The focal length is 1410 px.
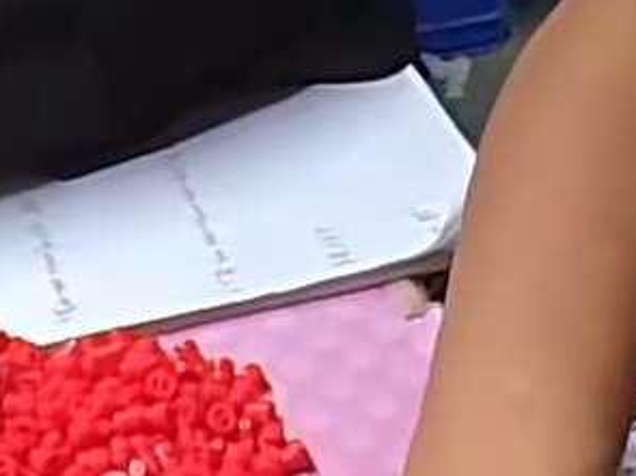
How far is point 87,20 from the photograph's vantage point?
53.3 cm

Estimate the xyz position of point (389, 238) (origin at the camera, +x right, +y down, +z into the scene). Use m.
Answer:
(0.027, 0.000, 0.529)

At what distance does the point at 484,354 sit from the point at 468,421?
0.02 metres

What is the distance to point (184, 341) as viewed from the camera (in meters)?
0.49

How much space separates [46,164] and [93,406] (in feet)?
0.47

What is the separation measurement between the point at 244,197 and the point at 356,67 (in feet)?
0.34

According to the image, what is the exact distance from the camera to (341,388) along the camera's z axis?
486 millimetres

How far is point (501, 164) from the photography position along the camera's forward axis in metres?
0.40

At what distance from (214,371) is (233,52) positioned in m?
0.15

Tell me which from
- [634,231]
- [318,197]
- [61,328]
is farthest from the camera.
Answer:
[318,197]

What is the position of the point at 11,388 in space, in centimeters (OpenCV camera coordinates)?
(-9.5, 4.7, 43.8)

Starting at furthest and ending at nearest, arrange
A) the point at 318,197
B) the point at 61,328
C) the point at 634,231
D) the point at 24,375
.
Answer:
the point at 318,197
the point at 61,328
the point at 24,375
the point at 634,231

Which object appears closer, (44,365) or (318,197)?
(44,365)

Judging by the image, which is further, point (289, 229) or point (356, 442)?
point (289, 229)

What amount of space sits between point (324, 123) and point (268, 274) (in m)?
0.11

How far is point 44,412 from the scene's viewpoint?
43.0 cm

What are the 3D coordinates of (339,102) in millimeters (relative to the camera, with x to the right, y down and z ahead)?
(9, -58, 607)

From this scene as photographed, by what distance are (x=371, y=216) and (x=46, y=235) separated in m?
0.12

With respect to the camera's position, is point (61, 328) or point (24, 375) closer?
point (24, 375)

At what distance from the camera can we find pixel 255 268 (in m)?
0.51

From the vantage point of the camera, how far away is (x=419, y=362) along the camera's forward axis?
1.630ft

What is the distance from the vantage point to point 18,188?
55.4 centimetres

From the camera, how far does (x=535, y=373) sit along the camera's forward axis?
34.2 centimetres
